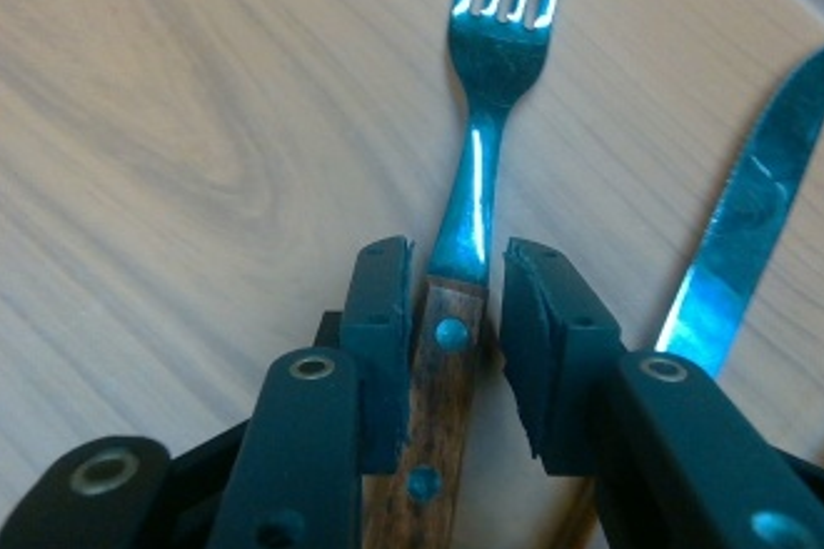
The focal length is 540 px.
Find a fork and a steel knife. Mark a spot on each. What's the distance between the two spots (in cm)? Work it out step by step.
Fork: at (493, 111), depth ≈ 12.0 cm
Steel knife: at (747, 223), depth ≈ 11.9 cm
Difference in the image plane ≈ 6.1 cm
Depth difference = 12.0 − 11.9 = 0.1 cm
Total distance = √(difference in the image plane² + depth difference²) = √(6.1² + 0.1²) = 6.1 cm
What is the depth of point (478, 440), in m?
0.109
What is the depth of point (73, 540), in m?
0.048
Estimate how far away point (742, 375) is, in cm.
11.6
